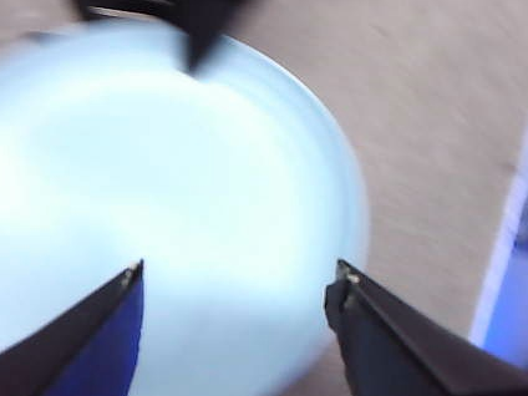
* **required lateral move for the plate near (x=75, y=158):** left
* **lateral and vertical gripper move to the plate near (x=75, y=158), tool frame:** 83 mm to the left, 25 mm down
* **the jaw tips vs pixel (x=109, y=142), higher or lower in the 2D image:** lower
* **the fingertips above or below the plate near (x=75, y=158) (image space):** below
